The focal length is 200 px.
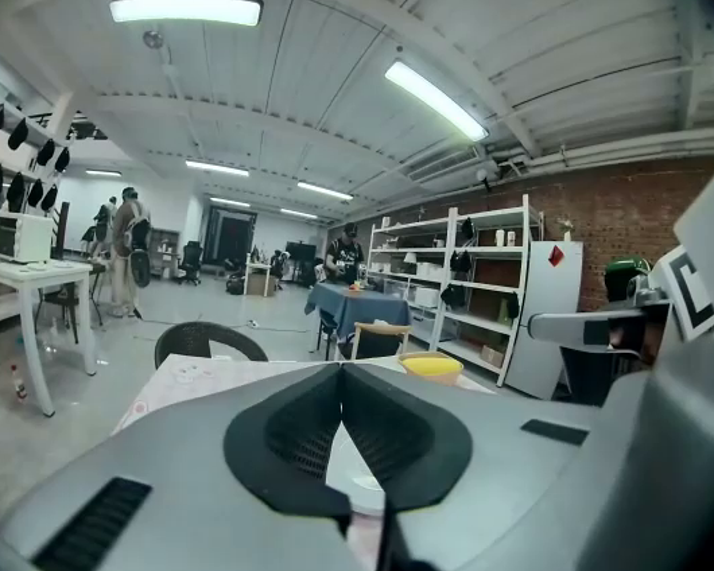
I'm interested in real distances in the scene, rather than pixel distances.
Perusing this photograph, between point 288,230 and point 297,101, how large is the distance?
3720 mm

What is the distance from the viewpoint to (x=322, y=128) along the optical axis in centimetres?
244.9

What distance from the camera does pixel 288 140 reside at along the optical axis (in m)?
2.744

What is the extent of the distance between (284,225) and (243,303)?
2.590 meters

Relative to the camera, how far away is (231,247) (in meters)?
4.716

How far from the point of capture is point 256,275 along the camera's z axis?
14.996 ft

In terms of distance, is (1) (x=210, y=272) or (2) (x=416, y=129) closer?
(2) (x=416, y=129)

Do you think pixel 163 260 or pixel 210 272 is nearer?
pixel 163 260

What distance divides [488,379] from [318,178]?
479.3 cm

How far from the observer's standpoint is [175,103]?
56.30 inches

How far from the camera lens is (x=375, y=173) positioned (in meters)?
3.763

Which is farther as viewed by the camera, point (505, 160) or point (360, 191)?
point (360, 191)

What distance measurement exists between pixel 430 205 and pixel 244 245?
4673mm

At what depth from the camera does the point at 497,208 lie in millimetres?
2685

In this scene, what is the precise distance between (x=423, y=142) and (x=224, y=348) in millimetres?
3693

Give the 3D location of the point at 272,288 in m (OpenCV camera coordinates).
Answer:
(-2.134, 0.111, 4.933)

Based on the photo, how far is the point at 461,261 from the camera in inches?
96.16

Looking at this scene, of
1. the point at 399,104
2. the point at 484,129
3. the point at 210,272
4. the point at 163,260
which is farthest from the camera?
the point at 210,272

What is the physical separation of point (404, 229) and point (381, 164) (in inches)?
49.22

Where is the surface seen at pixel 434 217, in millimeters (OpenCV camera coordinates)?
(1547, -1316, 3792)

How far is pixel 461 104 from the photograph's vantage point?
165.0 centimetres

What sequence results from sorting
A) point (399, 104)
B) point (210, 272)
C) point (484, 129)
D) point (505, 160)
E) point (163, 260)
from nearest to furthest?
point (484, 129) → point (399, 104) → point (505, 160) → point (163, 260) → point (210, 272)

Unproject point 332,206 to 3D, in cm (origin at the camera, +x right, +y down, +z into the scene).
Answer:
(-67.7, -219.6, 537.9)
